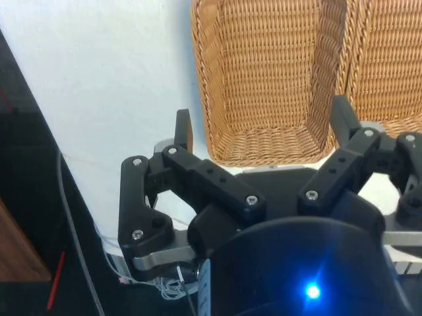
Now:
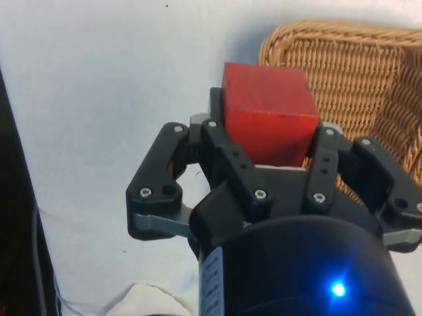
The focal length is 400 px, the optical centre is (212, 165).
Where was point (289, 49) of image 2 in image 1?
[223, 3]
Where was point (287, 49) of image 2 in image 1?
[222, 4]
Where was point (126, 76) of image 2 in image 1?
[104, 45]
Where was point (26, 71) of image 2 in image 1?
[30, 53]
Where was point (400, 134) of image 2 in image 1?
[331, 62]
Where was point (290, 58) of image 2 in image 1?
[226, 11]
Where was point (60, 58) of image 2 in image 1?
[53, 39]
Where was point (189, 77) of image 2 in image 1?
[152, 38]
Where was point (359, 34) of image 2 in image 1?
out of view
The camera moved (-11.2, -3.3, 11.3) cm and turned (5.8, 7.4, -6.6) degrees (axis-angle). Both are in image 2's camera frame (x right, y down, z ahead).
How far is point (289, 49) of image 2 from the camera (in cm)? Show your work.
Same point in image 1: (223, 3)
Lens distortion: small
With the camera's turn undone = (223, 3) rotated by (-5.8, -7.4, 6.6) degrees = (188, 47)
Shift in x = 188 − 289 = -101 px
Pixels from centre = 188 − 212 = -24 px
Depth = (focal length × move right − pixels from centre × move ahead) ÷ shift = (400 × (-11.2) − (-24) × 11.3) ÷ (-101) = (-4480 − (-271.2)) ÷ (-101) = -4208.8 ÷ (-101) = 41.7 cm
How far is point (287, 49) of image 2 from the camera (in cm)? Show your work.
Same point in image 1: (222, 4)
Lens distortion: small
With the camera's turn undone = (222, 4) rotated by (-5.8, -7.4, 6.6) degrees = (186, 48)
Shift in x = 186 − 287 = -101 px
Pixels from centre = 186 − 212 = -26 px
Depth = (focal length × move right − pixels from centre × move ahead) ÷ shift = (400 × (-11.2) − (-26) × 11.3) ÷ (-101) = (-4480 − (-293.8)) ÷ (-101) = -4186.2 ÷ (-101) = 41.4 cm
